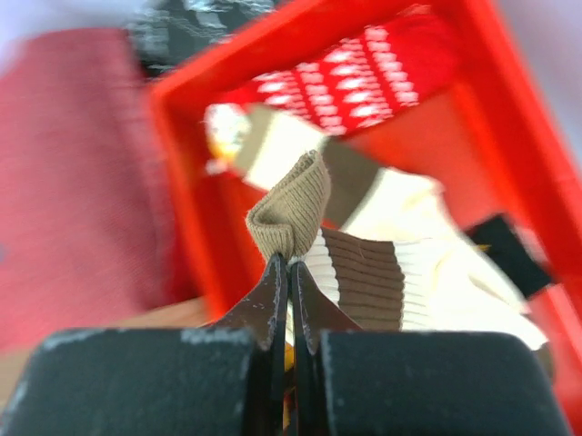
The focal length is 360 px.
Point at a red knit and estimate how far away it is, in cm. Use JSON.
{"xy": [375, 74], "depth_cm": 33.0}
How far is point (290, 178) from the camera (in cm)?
14.0
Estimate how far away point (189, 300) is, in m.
0.313
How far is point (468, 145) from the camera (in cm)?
31.8
